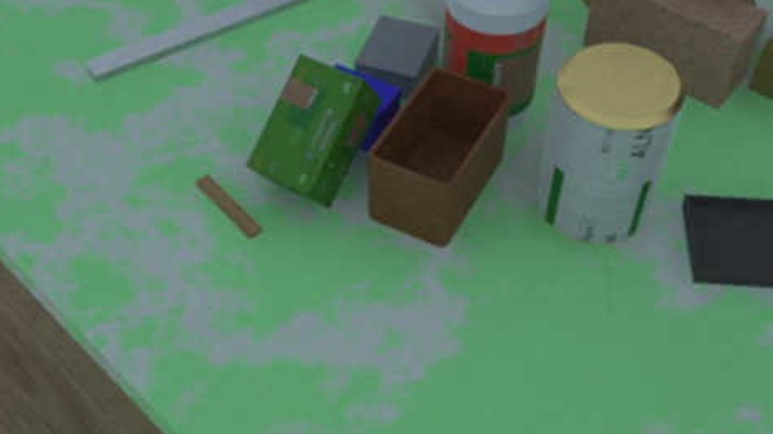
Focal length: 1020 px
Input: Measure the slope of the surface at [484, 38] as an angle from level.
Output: 90°
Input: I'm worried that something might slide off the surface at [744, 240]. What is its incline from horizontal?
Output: 0°
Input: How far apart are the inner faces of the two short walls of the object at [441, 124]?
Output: 91 millimetres
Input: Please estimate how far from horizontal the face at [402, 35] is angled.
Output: 0°
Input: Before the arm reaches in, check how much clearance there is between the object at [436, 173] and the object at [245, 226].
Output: 71 millimetres
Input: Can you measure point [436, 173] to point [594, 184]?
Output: 122 millimetres
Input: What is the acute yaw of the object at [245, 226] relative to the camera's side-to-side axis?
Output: 50°
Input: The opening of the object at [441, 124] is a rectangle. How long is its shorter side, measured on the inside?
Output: 53 millimetres
